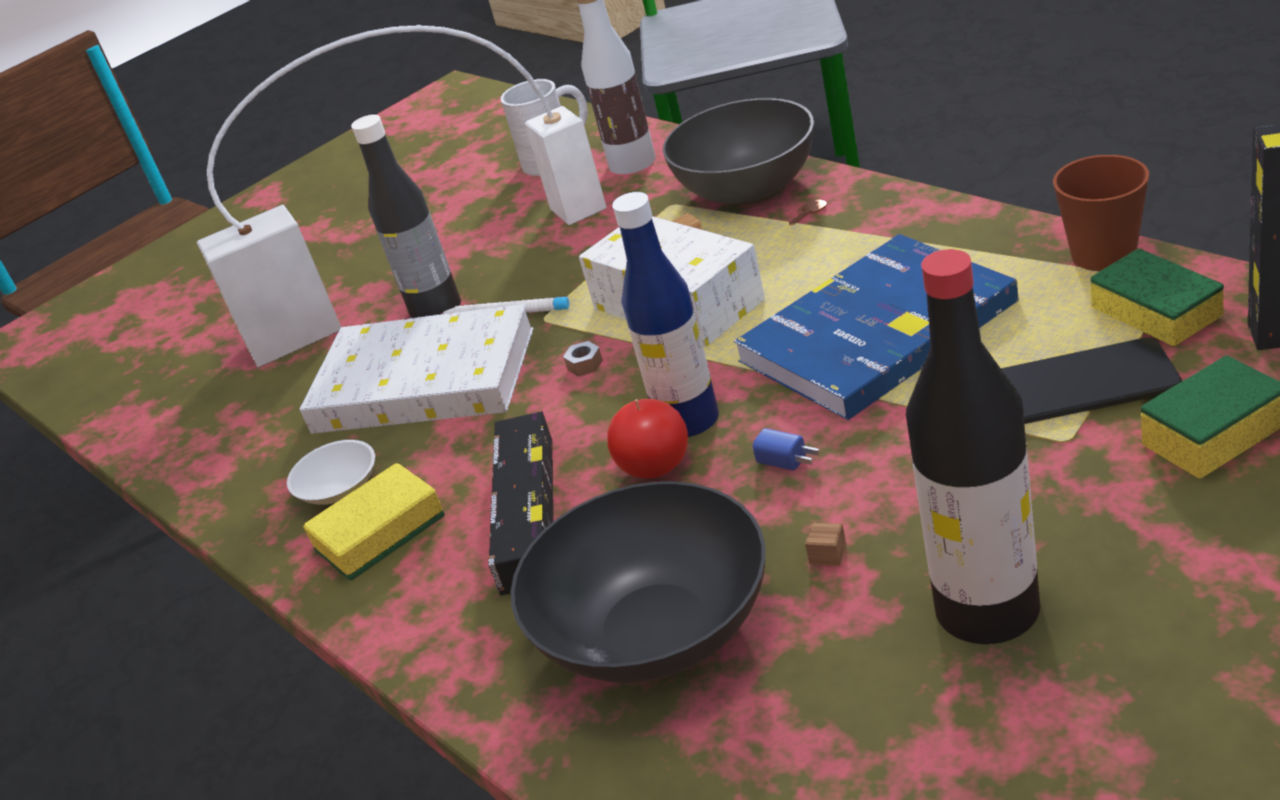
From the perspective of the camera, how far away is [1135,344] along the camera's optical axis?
4.025 ft

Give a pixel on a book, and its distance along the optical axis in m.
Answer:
(419, 370), 1.420 m

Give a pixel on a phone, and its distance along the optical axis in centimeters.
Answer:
(1092, 379), 120.2 centimeters

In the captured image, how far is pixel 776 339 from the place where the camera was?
1.329 meters

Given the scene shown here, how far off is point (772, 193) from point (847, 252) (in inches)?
5.96

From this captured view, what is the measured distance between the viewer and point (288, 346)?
1.563 m

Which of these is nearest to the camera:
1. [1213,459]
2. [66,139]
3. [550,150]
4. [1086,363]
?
[1213,459]

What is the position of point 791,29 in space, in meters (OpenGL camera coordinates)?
(0.327, 0.799, -3.039)

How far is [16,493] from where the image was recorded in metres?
3.134

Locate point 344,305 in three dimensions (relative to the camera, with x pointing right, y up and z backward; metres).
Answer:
(-0.341, 0.109, -1.629)

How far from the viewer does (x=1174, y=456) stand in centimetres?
110.6

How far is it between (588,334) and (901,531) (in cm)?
46.1

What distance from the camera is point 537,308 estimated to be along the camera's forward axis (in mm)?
1507

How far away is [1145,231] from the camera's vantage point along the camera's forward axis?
2943 millimetres

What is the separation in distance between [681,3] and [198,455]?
11.349 feet

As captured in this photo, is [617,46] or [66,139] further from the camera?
[66,139]

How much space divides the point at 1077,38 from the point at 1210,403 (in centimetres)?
288.6

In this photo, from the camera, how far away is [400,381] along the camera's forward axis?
1412mm

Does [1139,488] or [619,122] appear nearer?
[1139,488]
